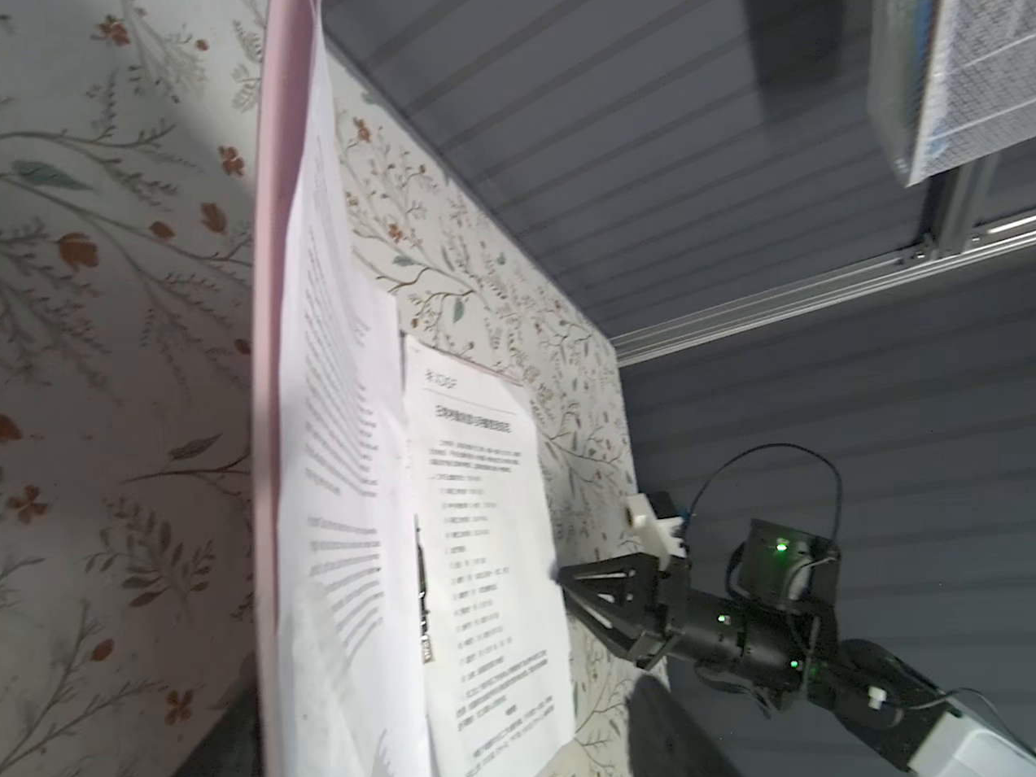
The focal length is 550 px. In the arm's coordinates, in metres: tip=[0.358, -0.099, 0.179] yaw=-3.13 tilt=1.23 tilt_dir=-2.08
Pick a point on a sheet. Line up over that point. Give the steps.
Sheet: at (496, 674)
Where the gripper would land: (34, 716)
Gap right in the image ≈ 0.297 m
Gap up in the image ≈ 0.024 m
Image right, in the arm's axes = (cos(yaw), sin(yaw)) = (cos(-3.13), sin(-3.13)) = (-1.000, -0.012)
Image up, in the arm's axes = (-sin(yaw), cos(yaw)) = (0.012, -1.000)
Move = gap right × image right + gap up × image up = 0.297 × (-1.000, -0.012) + 0.024 × (0.012, -1.000) = (-0.297, -0.028) m
New position = tip + move = (0.358, -0.099) + (-0.297, -0.028) = (0.061, -0.127) m
Length of the move = √((-0.297)² + (-0.028)²) = 0.298 m
Lined up before the move (within 0.02 m)? 0.298 ≥ 0.02, so no
